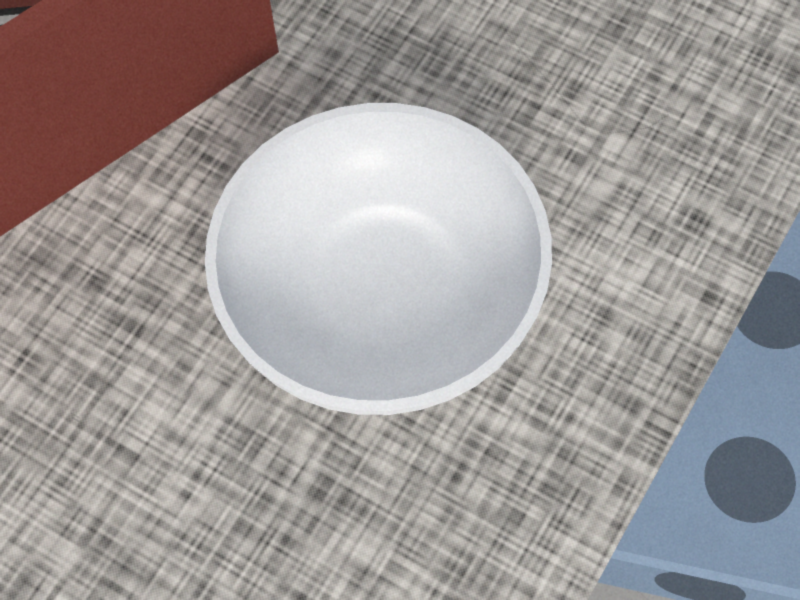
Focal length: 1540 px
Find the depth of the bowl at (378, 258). 17.9 in
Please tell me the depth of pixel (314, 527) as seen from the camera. 16.6 in
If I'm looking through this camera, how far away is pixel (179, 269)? 18.1 in
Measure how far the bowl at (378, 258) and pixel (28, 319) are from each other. 4.1 in
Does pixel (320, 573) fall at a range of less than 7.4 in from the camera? no
